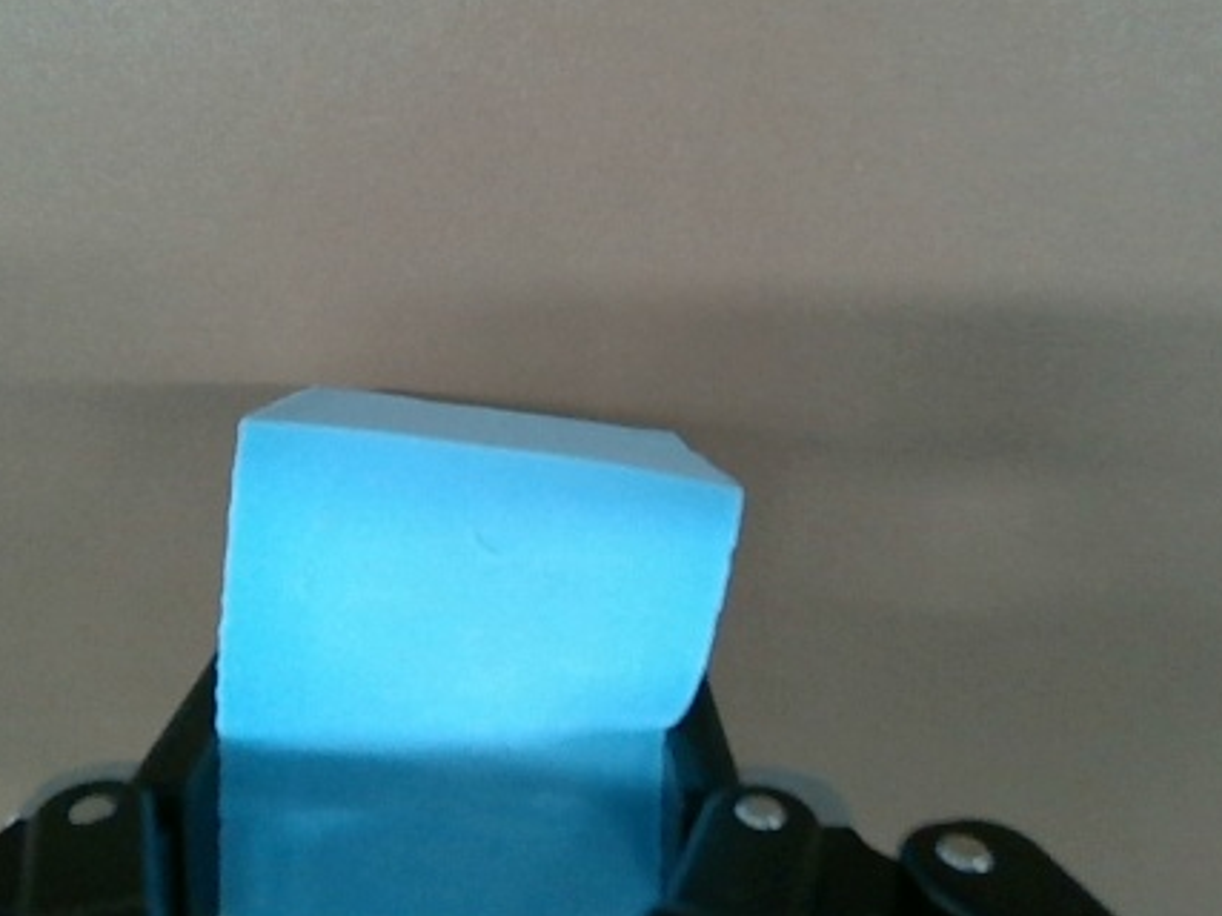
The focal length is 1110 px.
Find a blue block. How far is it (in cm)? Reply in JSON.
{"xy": [476, 596], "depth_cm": 13.6}
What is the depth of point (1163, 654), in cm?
20.4
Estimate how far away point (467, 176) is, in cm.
19.0
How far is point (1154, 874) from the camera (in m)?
0.212
